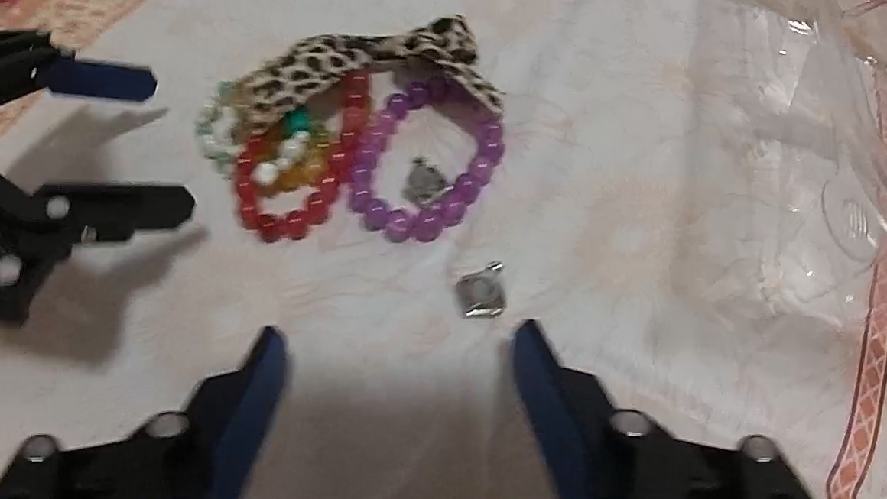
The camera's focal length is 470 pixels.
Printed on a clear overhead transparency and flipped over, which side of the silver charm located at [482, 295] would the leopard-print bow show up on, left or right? right
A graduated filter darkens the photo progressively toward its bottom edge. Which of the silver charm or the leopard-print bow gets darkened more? the silver charm
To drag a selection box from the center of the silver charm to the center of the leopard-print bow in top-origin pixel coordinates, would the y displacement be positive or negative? negative
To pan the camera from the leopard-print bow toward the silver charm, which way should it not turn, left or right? left
